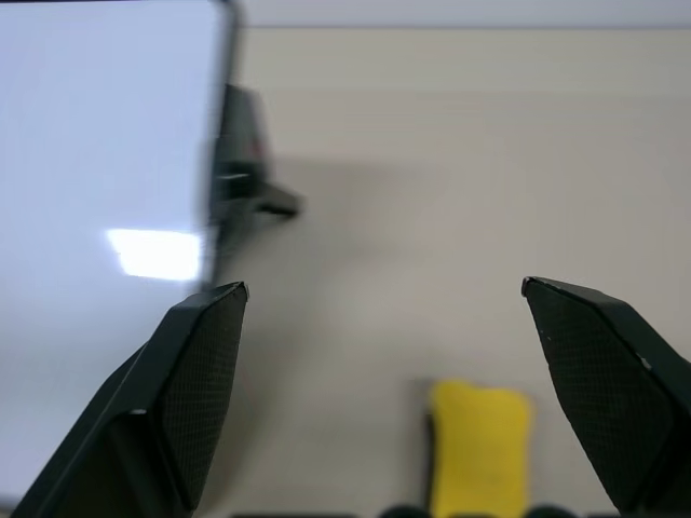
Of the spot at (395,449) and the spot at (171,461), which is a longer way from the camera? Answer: The spot at (395,449)
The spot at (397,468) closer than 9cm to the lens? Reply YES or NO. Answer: NO
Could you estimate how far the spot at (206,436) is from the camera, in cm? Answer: Roughly 7.5cm
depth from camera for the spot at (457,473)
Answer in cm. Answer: Roughly 16.5cm
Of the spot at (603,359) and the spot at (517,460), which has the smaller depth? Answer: The spot at (603,359)
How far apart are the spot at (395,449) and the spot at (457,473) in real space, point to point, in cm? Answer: Roughly 2.6cm
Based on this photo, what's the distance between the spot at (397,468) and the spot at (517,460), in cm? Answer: Roughly 4.7cm
